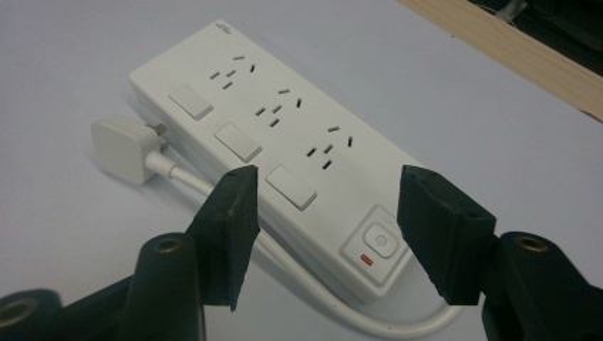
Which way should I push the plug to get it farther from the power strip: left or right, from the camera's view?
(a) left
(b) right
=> a
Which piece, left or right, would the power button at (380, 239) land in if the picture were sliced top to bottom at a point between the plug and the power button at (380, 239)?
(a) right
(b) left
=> a
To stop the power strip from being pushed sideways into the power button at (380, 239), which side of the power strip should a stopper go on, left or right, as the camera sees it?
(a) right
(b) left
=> a
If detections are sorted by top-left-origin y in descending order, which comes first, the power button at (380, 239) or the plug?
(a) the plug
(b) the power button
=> b
